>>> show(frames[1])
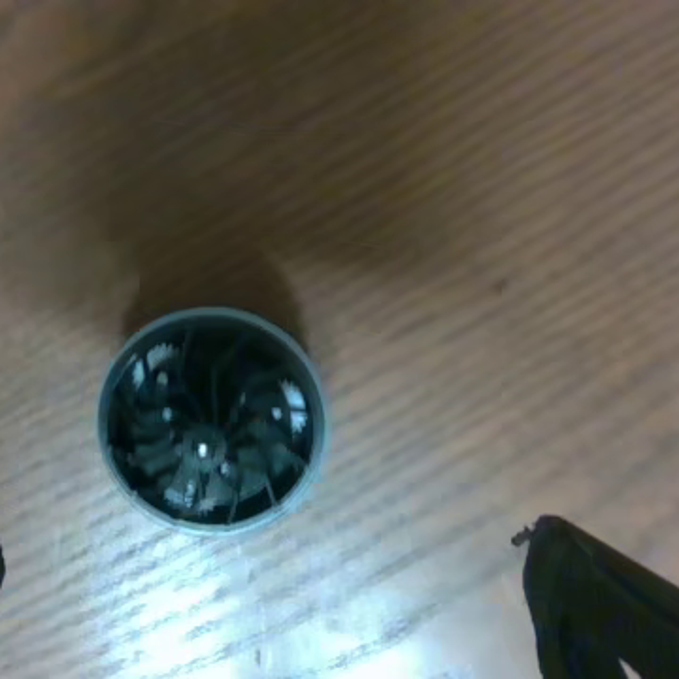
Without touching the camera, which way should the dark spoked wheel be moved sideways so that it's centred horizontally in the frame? right
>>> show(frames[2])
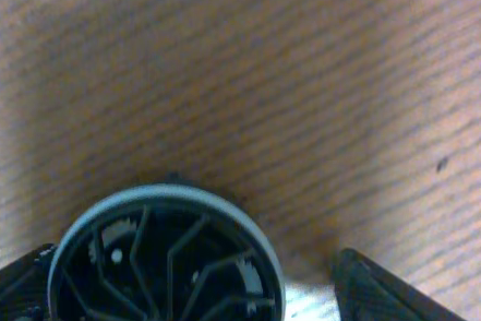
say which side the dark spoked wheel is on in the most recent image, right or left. left
